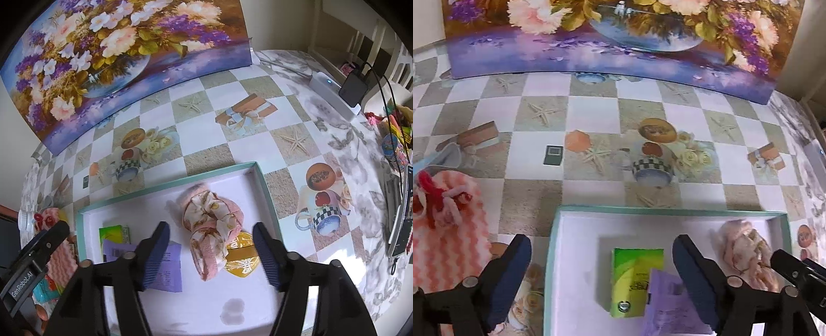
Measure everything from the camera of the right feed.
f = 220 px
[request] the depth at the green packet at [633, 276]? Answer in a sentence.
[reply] The depth of the green packet at [633, 276] is 17.3 cm.
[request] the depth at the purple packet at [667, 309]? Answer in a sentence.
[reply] The depth of the purple packet at [667, 309] is 15.2 cm.
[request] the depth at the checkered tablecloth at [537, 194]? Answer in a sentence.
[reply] The depth of the checkered tablecloth at [537, 194] is 21.9 cm.
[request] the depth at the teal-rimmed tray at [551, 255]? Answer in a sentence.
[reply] The depth of the teal-rimmed tray at [551, 255] is 17.1 cm.
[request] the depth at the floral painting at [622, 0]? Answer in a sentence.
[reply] The depth of the floral painting at [622, 0] is 23.4 cm.
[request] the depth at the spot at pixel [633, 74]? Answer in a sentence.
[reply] The depth of the spot at pixel [633, 74] is 32.1 cm.
